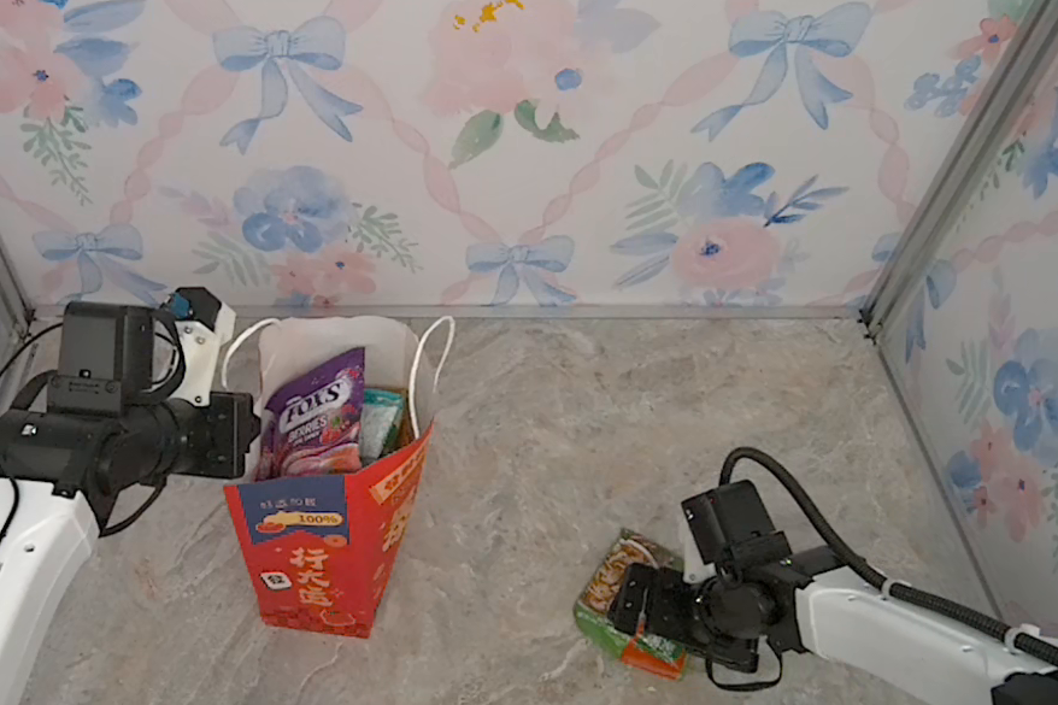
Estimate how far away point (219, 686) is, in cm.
90.6
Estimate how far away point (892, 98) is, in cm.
102.6
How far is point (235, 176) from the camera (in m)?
1.105
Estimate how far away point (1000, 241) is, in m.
1.029
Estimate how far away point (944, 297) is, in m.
1.139
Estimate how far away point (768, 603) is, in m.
0.671
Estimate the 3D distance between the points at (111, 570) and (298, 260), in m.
0.469
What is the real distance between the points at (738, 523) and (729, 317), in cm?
56.7
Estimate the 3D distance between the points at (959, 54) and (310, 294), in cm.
81.4
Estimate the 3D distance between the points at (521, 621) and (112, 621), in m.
0.430
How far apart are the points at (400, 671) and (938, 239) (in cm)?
85.6
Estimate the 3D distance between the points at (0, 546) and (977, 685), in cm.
54.9
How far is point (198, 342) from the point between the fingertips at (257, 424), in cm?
11.4
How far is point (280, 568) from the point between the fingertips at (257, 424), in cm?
14.6
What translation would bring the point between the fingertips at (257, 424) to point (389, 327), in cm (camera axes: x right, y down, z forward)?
11.7, -9.2, 6.5
